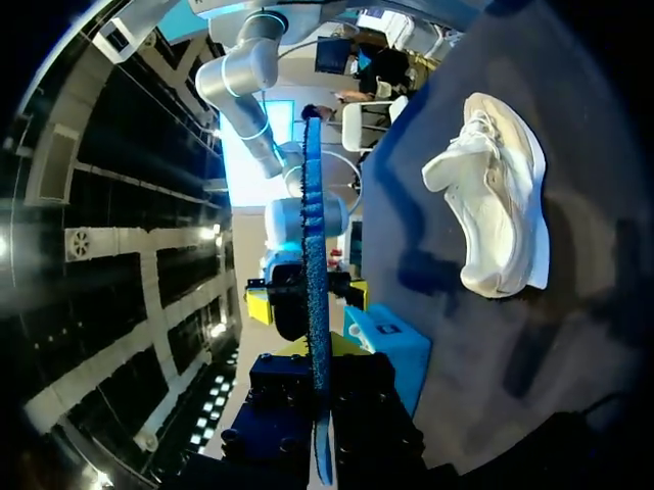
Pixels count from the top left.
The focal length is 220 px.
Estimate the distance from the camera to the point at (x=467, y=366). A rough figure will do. 0.3 m
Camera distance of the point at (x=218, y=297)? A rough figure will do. 5.8 m
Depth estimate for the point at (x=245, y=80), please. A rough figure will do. 0.3 m
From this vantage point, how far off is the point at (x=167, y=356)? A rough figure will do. 3.5 m
